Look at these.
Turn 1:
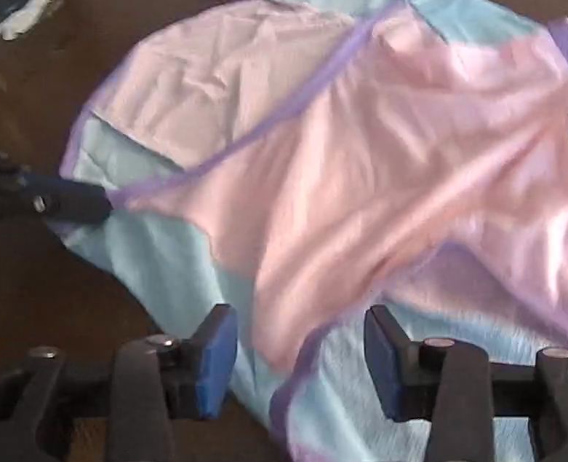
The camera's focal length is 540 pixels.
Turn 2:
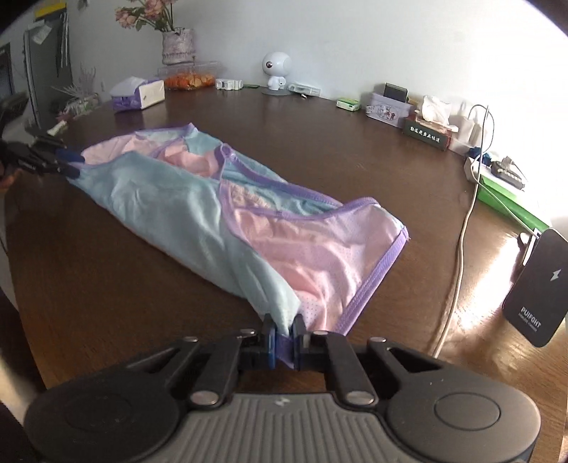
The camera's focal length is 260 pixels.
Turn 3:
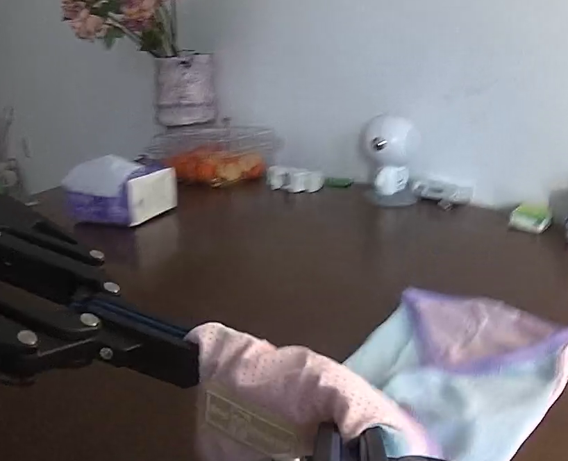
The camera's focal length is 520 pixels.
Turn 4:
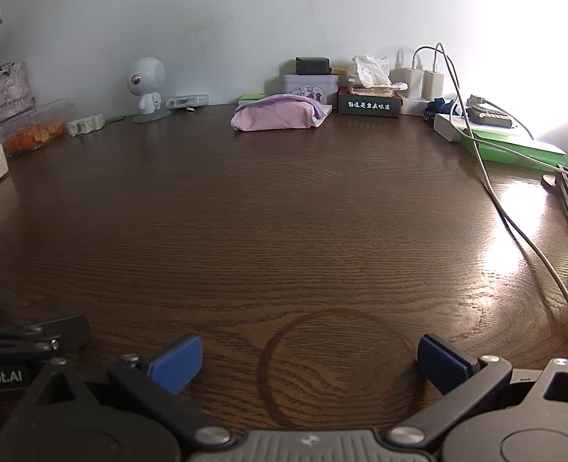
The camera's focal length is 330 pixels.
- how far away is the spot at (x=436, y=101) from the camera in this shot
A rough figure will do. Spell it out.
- fifty-one centimetres
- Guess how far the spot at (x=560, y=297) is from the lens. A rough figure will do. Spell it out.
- seventeen centimetres
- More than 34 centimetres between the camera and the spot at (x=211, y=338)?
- nope
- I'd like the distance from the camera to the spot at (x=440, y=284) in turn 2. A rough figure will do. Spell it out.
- twenty-one centimetres
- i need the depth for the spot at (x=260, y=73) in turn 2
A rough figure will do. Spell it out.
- seventy-three centimetres
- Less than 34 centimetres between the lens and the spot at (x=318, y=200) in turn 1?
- yep
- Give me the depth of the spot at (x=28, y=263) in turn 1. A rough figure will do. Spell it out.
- twenty-nine centimetres
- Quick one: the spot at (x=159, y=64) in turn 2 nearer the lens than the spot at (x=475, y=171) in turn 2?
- nope
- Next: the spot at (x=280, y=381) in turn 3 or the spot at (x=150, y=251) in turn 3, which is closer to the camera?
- the spot at (x=280, y=381) in turn 3
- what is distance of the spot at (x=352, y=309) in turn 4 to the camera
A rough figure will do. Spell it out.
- eighteen centimetres
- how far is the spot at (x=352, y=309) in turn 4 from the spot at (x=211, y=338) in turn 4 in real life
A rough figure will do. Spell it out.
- eight centimetres
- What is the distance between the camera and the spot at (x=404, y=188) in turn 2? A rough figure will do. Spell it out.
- thirty-three centimetres
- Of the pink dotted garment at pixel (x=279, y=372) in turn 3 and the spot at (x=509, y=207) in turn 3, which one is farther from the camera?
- the spot at (x=509, y=207) in turn 3
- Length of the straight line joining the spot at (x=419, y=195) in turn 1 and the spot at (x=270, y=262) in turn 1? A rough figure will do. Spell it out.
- seven centimetres
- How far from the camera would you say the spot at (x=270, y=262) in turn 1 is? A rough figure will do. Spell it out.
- twenty-three centimetres
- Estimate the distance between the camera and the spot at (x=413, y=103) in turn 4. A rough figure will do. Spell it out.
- fifty-four centimetres
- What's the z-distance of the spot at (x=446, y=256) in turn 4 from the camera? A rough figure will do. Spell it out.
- twenty-one centimetres
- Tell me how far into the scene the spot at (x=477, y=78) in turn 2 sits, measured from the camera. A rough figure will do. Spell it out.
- thirty-nine centimetres
